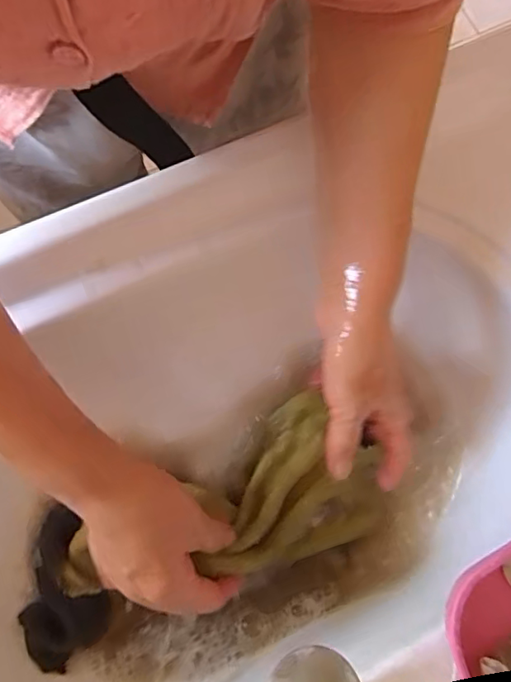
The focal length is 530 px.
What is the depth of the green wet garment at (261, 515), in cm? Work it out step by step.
Opposite edges: (17, 617), (379, 453)
Actual size: about 31.6 cm
Size in pixels = sqrt((379 - 17)^2 + (617 - 453)^2) = 397 px
Distance from the camera = focal length * actual size / size in pixels = 530 * 31.6 / 397 = 42.2 cm
